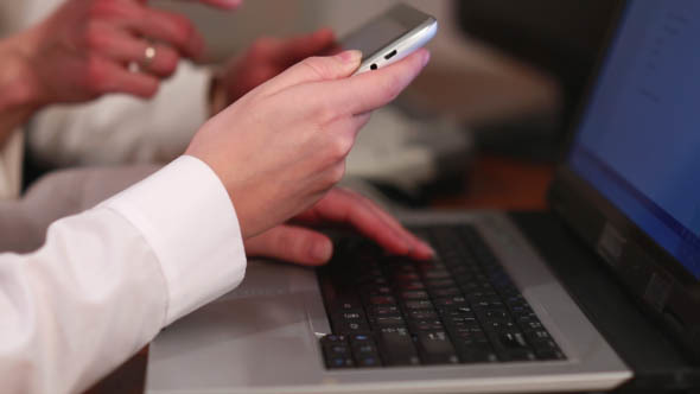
distance camera the laptop keyboard at (427,306)
=> Approx. 695mm.
